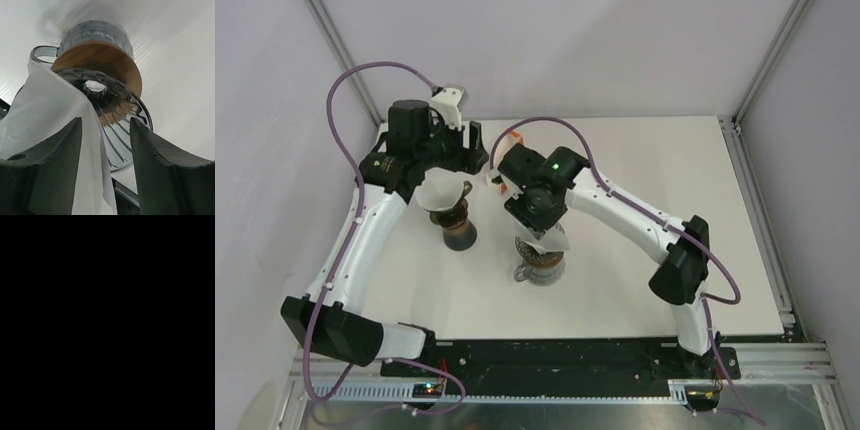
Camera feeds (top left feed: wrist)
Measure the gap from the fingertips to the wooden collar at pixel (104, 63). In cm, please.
6.5 centimetres

